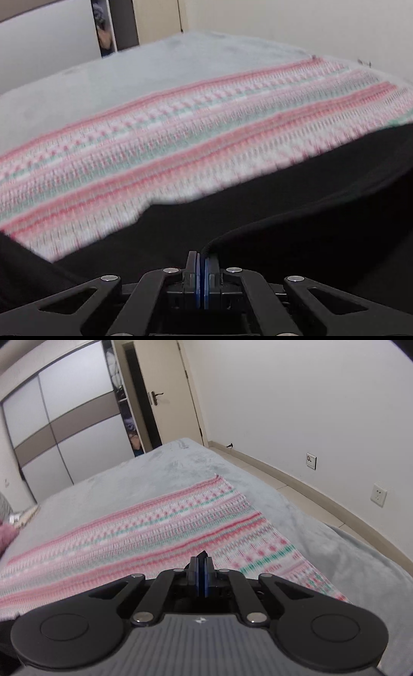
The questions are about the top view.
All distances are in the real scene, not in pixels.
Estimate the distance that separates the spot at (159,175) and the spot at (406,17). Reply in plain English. Roughly 146 centimetres.
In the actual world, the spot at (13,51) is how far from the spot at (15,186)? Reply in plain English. approx 177 centimetres
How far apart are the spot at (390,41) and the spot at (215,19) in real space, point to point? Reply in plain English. I'd say 162 centimetres.
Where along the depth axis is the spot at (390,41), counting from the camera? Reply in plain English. 116 centimetres, roughly.
